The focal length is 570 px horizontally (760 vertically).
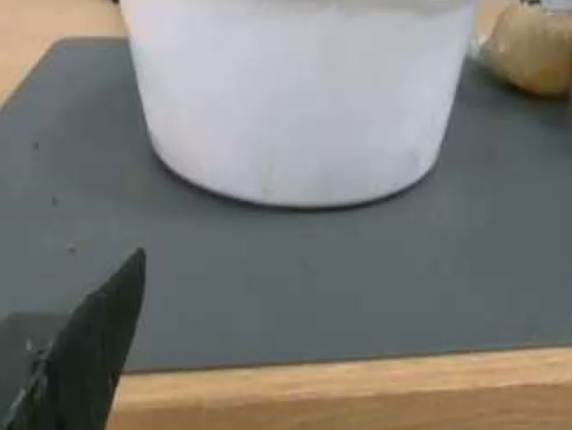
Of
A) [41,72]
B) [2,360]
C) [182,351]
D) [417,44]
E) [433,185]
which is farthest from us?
[41,72]

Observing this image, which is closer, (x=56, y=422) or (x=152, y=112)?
(x=56, y=422)

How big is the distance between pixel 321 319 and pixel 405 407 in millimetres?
49

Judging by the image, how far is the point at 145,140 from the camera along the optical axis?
1.301 ft

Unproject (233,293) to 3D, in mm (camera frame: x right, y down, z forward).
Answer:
(-24, 28, 267)

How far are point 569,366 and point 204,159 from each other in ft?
0.670

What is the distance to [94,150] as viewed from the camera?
0.381 metres

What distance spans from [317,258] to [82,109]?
23.3 cm

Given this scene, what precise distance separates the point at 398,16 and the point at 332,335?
0.410 ft

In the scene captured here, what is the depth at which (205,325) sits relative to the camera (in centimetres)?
24.9

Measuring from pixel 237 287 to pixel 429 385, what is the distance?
0.097m

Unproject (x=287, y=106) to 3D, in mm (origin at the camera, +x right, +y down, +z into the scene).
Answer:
(1, -41, 298)

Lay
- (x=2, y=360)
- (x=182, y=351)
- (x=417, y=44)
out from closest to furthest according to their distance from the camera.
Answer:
(x=2, y=360)
(x=182, y=351)
(x=417, y=44)

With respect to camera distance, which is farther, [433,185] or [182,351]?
[433,185]

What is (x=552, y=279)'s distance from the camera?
28.0cm

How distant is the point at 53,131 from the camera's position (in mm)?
403

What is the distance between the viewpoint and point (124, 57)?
0.539m

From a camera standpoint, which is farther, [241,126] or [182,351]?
[241,126]

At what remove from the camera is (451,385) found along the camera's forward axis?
228 millimetres

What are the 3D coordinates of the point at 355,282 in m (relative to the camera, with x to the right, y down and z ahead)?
(0.035, 0.025, 0.275)

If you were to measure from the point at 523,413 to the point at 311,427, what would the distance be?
92 mm

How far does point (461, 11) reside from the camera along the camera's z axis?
0.304 m

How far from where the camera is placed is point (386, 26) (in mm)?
286
